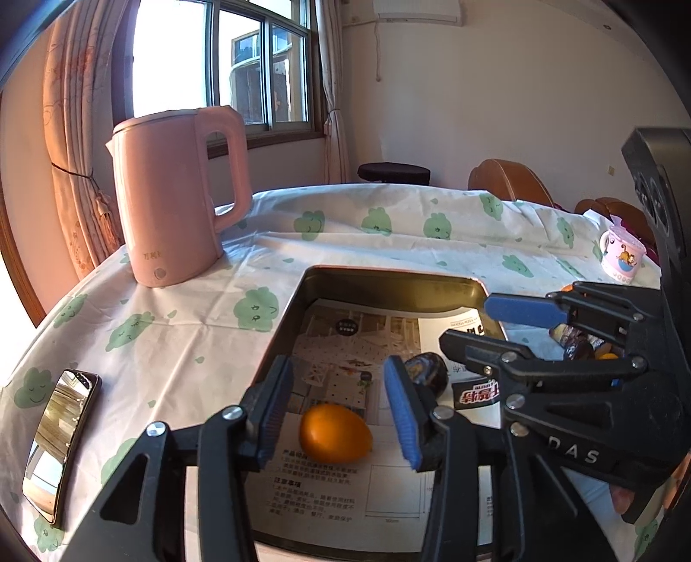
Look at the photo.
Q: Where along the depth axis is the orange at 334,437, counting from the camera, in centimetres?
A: 11.6 centimetres
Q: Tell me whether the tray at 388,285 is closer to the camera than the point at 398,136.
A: yes
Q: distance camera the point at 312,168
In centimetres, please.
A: 196.0 centimetres
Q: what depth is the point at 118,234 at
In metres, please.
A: 0.628 metres
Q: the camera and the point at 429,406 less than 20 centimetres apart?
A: yes
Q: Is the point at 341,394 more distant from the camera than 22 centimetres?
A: no
